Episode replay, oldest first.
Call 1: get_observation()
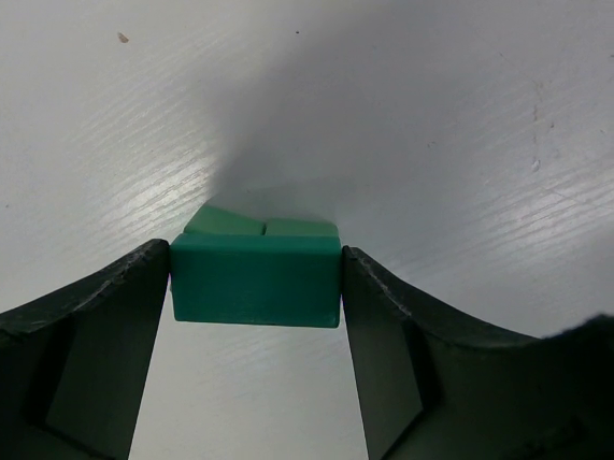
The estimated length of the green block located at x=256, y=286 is 2 inches.
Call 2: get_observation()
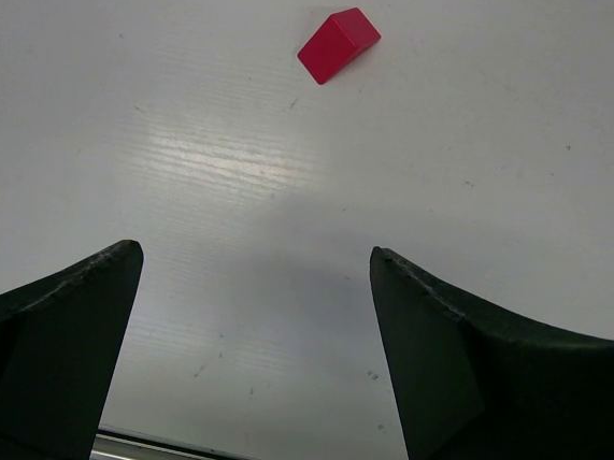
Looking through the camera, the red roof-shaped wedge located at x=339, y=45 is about 11 inches away.
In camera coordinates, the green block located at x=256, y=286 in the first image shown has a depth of 6 inches.
